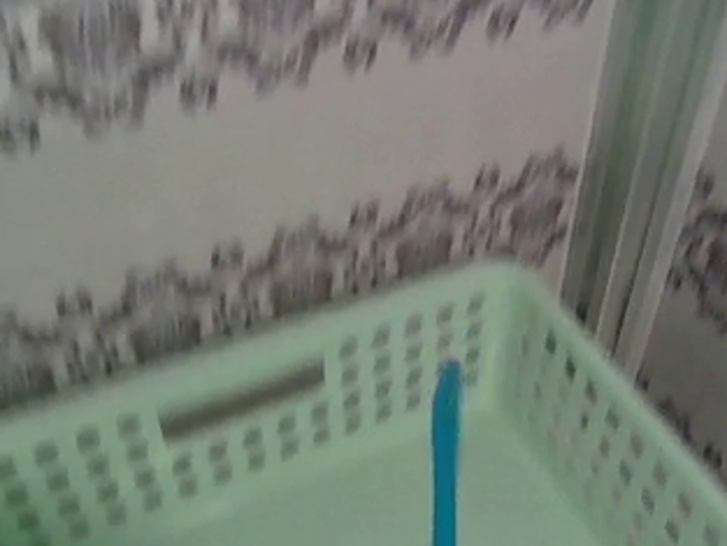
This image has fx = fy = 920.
| point (440,242) camera distance | 0.416 m |
| point (665,101) ↔ point (484,477) distance | 0.180 m |
| point (307,159) ↔ point (87,382) distance | 0.125 m |
| distance camera to point (665,101) | 0.383 m |
| viewer distance to point (344,324) | 0.363 m |
